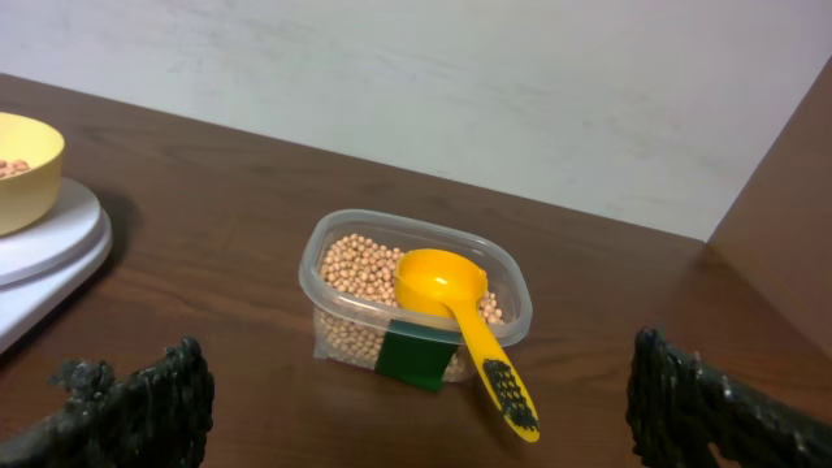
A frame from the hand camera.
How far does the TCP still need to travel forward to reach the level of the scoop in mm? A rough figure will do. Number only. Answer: 189
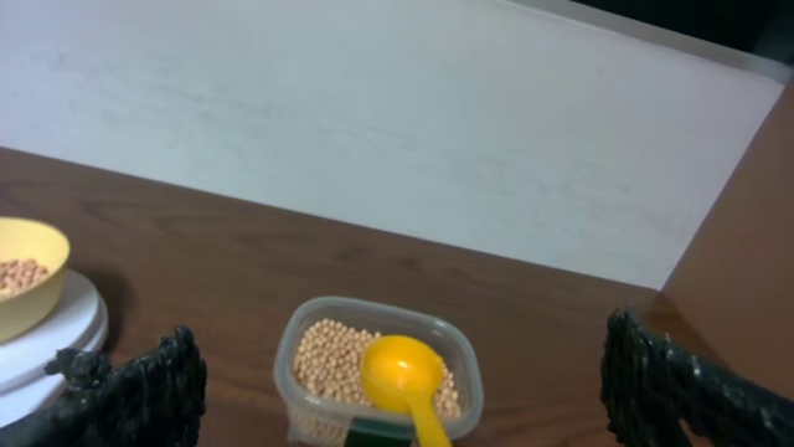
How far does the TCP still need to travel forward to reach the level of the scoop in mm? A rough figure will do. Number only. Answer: 175
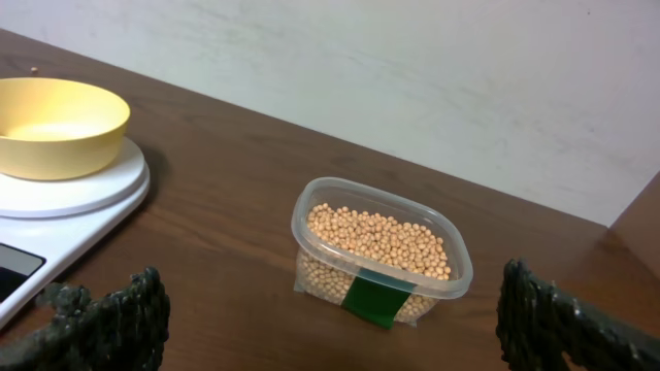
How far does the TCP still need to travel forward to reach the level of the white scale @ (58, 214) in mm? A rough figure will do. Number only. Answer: 155
